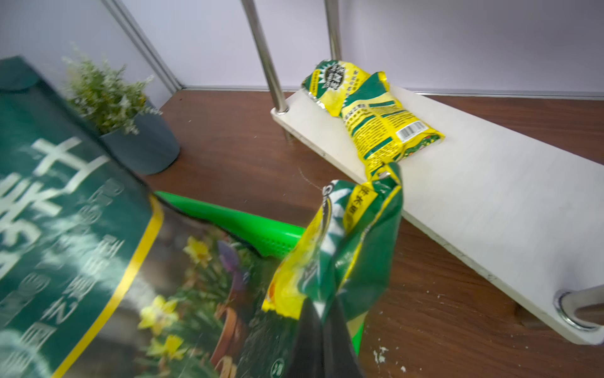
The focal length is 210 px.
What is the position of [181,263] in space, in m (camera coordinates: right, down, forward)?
(-0.096, 0.052, 0.161)

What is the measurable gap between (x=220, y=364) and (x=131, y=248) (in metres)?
0.10

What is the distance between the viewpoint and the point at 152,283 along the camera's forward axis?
0.478 ft

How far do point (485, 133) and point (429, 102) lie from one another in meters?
0.10

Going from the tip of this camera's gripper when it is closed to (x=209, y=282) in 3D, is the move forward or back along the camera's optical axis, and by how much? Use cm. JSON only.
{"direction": "forward", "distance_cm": 7.7}

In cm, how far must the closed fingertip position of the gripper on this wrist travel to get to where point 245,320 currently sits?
12.0

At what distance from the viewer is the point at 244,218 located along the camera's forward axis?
25.5 cm

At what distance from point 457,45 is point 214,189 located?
0.53 meters

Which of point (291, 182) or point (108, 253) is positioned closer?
point (108, 253)

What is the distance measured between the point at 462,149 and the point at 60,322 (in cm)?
43.4

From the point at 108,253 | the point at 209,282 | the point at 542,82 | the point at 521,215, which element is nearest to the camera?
the point at 108,253

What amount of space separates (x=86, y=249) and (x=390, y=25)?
0.51 m

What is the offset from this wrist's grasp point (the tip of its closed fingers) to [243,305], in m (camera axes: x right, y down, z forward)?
(-0.058, 0.045, 0.093)

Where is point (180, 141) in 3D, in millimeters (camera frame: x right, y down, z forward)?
(-344, -123, 572)

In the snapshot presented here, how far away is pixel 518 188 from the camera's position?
0.27 meters

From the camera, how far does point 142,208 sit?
15.4 centimetres

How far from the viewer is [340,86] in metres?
0.37

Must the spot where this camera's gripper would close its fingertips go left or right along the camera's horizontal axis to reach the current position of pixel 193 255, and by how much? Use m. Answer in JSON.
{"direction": "left", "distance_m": 0.092}

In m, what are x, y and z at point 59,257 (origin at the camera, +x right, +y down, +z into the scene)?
(-0.145, 0.037, 0.124)

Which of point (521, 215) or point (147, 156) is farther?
point (147, 156)

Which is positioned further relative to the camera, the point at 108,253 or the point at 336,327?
the point at 108,253

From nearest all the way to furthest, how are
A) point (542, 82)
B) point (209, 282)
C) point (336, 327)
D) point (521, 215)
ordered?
point (336, 327)
point (209, 282)
point (521, 215)
point (542, 82)

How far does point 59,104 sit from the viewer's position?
0.487 feet

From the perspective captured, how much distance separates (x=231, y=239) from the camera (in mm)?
213

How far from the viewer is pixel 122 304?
135 millimetres

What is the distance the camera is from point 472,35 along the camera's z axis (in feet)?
1.20

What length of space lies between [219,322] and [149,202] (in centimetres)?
10.3
